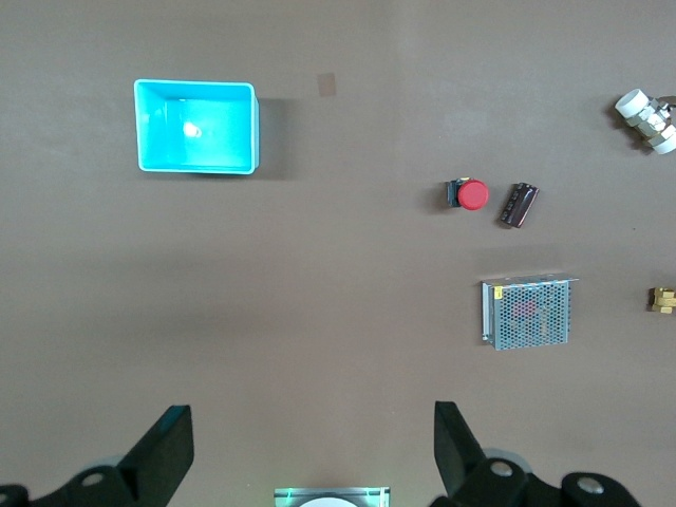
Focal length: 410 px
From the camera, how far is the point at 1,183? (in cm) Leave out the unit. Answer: 57.1
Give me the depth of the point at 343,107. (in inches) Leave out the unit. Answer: 22.1
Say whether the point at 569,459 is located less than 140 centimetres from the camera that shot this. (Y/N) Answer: Y
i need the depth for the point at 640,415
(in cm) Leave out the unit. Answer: 67.0
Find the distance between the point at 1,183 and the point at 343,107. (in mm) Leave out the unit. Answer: 492
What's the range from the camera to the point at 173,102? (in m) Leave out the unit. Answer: 0.554
